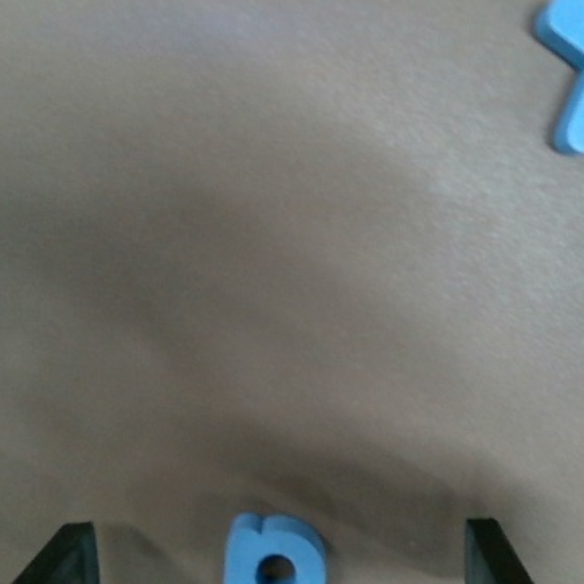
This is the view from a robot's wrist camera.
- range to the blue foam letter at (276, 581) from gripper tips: 1.6 cm
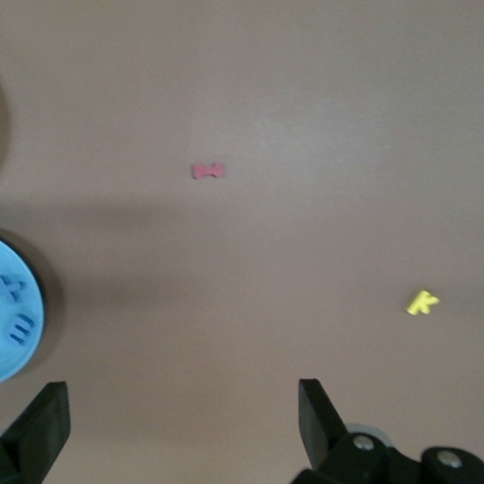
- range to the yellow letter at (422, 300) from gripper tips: 41.2 cm
